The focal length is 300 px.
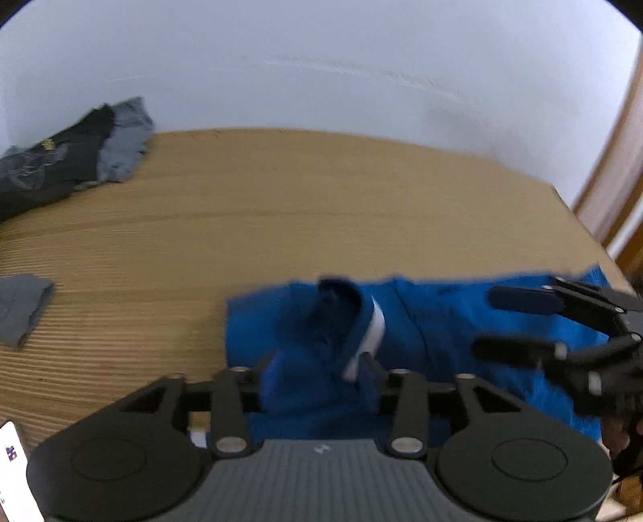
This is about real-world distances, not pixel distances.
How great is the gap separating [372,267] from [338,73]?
1.485 ft

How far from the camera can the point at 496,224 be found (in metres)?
0.473

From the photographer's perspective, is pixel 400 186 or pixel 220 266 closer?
pixel 220 266

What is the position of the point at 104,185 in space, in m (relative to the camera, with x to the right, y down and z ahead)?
(-0.358, -0.153, 0.382)

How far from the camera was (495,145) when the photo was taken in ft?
2.249

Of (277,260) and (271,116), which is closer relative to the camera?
(277,260)

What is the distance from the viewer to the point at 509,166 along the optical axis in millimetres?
745

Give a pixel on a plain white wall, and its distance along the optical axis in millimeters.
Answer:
(321, 72), 514 millimeters

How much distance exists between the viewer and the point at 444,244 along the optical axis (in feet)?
1.306

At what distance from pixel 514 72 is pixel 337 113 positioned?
1.617ft

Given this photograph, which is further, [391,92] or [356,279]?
[391,92]

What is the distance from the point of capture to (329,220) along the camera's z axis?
389 mm

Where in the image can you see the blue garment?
(422, 333)

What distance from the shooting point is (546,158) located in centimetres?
71.5

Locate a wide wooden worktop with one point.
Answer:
[281,224]

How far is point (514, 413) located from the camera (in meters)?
0.062

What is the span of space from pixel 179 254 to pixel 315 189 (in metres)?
0.224

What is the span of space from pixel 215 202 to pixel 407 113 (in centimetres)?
50.3

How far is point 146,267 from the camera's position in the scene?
0.289 meters

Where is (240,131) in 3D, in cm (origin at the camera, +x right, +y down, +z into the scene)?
(-17.0, -31.0, 56.2)
